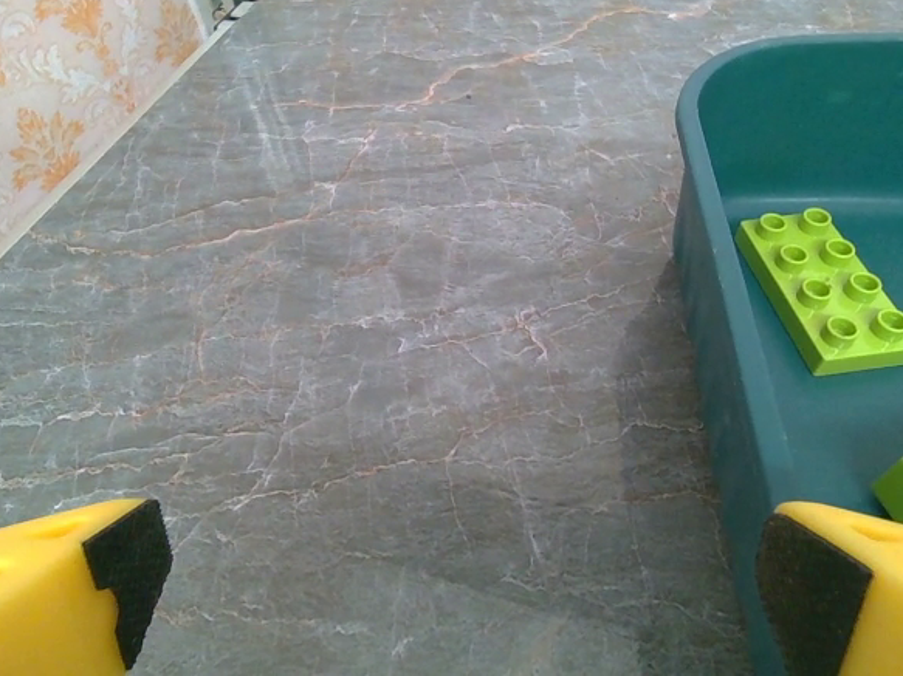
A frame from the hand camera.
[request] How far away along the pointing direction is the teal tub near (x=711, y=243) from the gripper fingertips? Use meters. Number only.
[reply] 0.068
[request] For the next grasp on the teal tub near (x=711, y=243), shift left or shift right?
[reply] right
